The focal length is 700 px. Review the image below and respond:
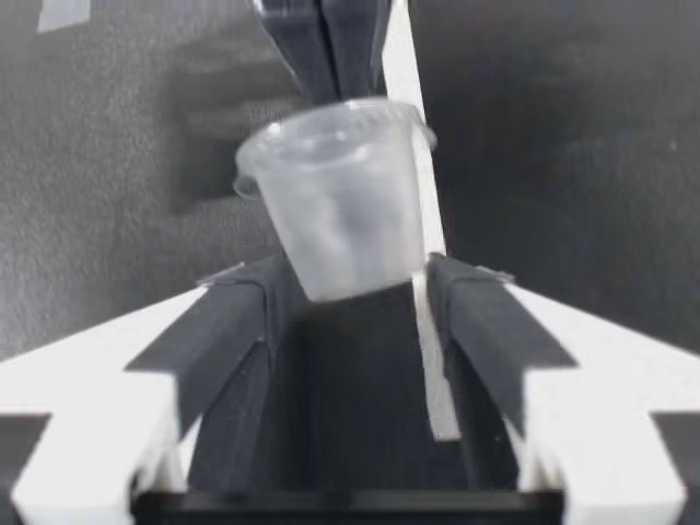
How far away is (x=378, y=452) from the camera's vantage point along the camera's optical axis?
0.496ft

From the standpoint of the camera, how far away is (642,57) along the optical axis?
0.596 ft

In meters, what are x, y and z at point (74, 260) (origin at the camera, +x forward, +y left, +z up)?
(0.187, 0.073, 0.003)

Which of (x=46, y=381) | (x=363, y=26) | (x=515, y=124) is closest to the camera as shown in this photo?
(x=46, y=381)

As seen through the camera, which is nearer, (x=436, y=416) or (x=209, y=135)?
(x=436, y=416)

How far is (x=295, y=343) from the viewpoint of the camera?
165 millimetres

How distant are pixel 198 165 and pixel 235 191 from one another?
0.051ft

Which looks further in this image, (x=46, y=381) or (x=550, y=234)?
(x=550, y=234)

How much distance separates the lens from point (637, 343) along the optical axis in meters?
0.08

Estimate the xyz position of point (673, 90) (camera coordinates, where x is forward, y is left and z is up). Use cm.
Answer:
(17.6, -8.3, 4.6)

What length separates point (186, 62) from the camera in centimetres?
21.0

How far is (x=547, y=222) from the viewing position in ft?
0.55

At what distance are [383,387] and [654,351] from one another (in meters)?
0.09

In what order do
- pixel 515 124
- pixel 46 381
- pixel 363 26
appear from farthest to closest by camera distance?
pixel 515 124
pixel 363 26
pixel 46 381

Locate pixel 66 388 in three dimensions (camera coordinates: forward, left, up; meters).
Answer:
(0.069, 0.028, -0.012)

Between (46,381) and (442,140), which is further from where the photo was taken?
(442,140)

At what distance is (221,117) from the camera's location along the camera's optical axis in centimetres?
19.9

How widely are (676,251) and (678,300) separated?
12mm

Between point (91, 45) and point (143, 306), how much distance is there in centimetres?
9.7

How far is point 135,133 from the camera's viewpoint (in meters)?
0.20

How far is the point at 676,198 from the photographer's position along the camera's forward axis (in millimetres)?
163

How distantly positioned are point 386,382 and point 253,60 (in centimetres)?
10.6

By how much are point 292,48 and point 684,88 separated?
0.10m
